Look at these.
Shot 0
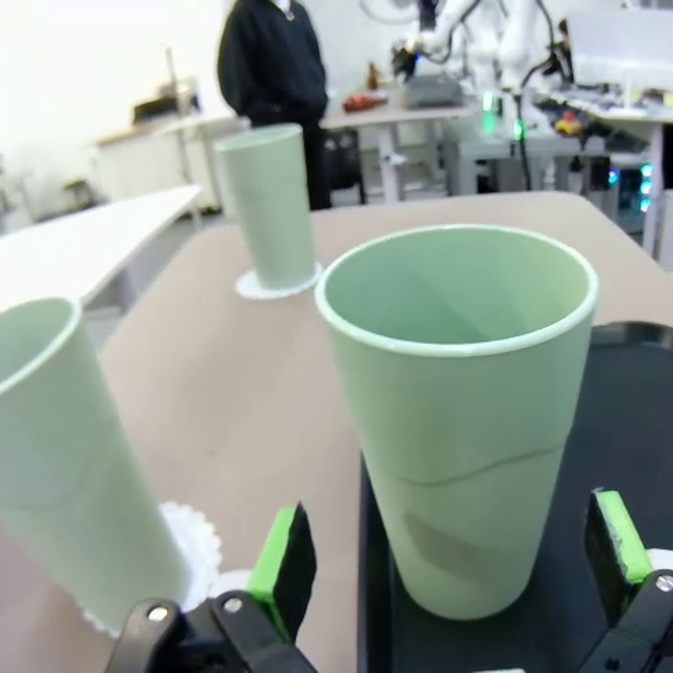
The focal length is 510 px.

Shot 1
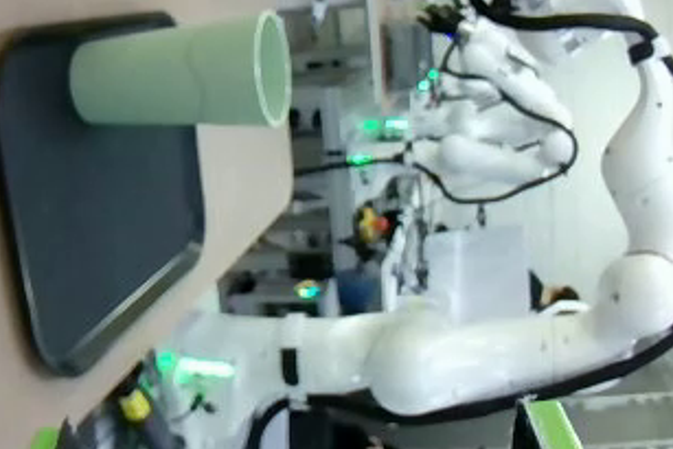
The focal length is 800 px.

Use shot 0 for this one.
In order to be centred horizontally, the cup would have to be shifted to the left.
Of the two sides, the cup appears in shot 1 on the left.
